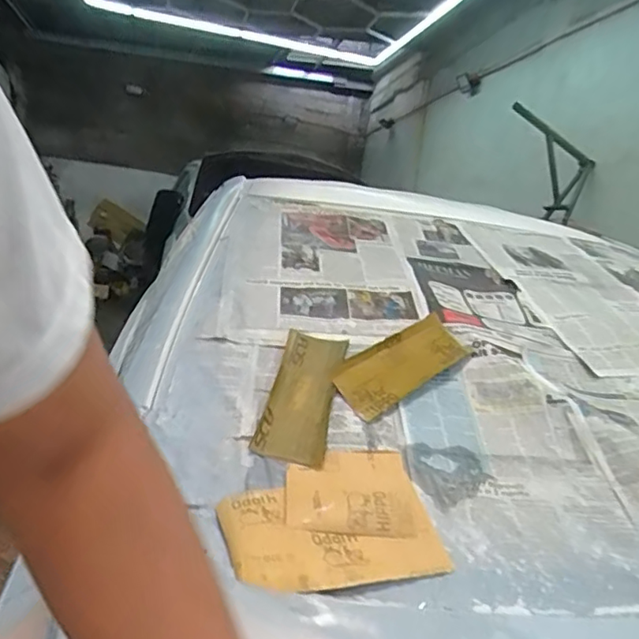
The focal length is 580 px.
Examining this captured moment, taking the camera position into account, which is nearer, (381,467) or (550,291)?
(381,467)

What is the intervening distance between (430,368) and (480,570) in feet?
1.00

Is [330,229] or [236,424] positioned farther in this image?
[330,229]

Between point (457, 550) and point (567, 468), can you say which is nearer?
point (457, 550)

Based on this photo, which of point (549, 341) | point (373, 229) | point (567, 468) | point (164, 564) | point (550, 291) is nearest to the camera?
point (164, 564)

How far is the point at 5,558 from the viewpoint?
6.473 feet

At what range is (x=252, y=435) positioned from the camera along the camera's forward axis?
70.9 centimetres

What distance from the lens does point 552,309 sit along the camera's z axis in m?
1.04

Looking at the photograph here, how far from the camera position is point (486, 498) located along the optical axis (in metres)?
0.69

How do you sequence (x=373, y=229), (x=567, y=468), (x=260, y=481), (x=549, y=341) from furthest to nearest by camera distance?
1. (x=373, y=229)
2. (x=549, y=341)
3. (x=567, y=468)
4. (x=260, y=481)

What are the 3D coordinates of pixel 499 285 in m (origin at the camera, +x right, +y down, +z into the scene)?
(0.335, -0.064, 1.077)

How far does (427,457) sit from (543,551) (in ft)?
0.53

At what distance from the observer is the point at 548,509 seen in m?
0.68

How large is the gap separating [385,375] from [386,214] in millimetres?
545

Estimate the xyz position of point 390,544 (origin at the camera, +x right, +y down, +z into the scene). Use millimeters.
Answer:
(76, 239, 614)

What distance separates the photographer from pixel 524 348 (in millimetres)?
919

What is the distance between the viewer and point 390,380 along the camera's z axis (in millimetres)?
804

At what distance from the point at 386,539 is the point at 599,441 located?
33.3 cm

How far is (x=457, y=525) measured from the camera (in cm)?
65.4

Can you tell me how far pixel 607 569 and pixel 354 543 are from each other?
278mm

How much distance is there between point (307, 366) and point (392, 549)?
286mm

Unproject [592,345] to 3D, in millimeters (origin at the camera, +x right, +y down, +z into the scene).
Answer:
(453, 42, 960)

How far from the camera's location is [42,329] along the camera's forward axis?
0.27 m
